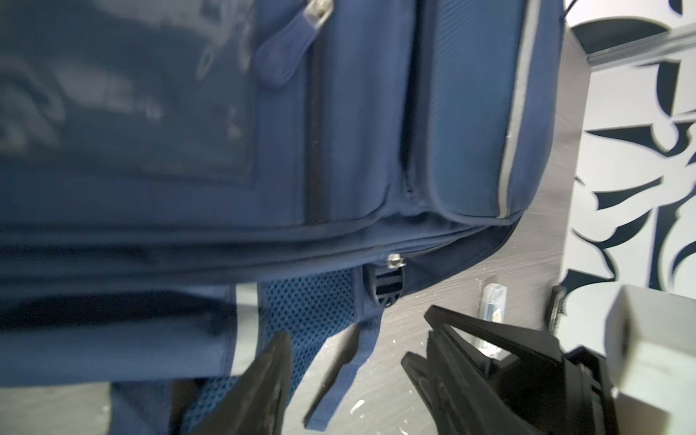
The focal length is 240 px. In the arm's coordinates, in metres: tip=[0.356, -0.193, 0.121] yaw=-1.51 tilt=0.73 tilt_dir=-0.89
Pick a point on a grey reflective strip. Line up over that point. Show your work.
Grey reflective strip: at (527, 38)
Spot straight below the gripper: (293, 295)
Gap right in the picture: about 0.162 m
Gap up in the picture: about 0.162 m
Picture right, in the arm's axes = (cos(yaw), sin(yaw)) = (cos(-1.51), sin(-1.51)) = (0.061, -0.998)
Picture up, in the arm's axes = (-sin(yaw), cos(yaw)) = (0.998, 0.061)
Move = gap right * picture right + gap up * picture up = 0.162 * (0.061, -0.998) + 0.162 * (0.998, 0.061) = (0.172, -0.152) m
Target = tip + move = (0.356, -0.193) + (0.172, -0.152) = (0.528, -0.345) m
Distance to move = sqrt(0.172^2 + (-0.152)^2) = 0.230 m
Lined up before moving (within 0.02 m)? 0.230 >= 0.02, so no
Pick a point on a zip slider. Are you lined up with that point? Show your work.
Zip slider: at (279, 55)
Spot straight below the gripper: (293, 295)
Gap right in the picture: about -0.020 m
Gap up in the picture: about 0.105 m
Picture right, in the arm's axes = (cos(yaw), sin(yaw)) = (cos(-1.51), sin(-1.51)) = (0.061, -0.998)
Picture up, in the arm's axes = (-sin(yaw), cos(yaw)) = (0.998, 0.061)
Move = gap right * picture right + gap up * picture up = -0.020 * (0.061, -0.998) + 0.105 * (0.998, 0.061) = (0.104, 0.026) m
Target = tip + move = (0.356, -0.193) + (0.104, 0.026) = (0.460, -0.167) m
Distance to move = sqrt(0.104^2 + 0.026^2) = 0.107 m
Lined up (within 0.02 m)? 0.107 >= 0.02, so no
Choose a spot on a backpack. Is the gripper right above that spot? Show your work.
Backpack: at (262, 164)
Spot straight below the gripper: (293, 295)
Gap right in the picture: about -0.026 m
Gap up in the picture: about 0.068 m
Picture right, in the arm's axes = (cos(yaw), sin(yaw)) = (cos(-1.51), sin(-1.51)) = (0.061, -0.998)
Picture up, in the arm's axes = (-sin(yaw), cos(yaw)) = (0.998, 0.061)
Move = gap right * picture right + gap up * picture up = -0.026 * (0.061, -0.998) + 0.068 * (0.998, 0.061) = (0.066, 0.030) m
Target = tip + move = (0.356, -0.193) + (0.066, 0.030) = (0.422, -0.163) m
Distance to move = sqrt(0.066^2 + 0.030^2) = 0.072 m
Lined up (within 0.02 m)? 0.072 >= 0.02, so no
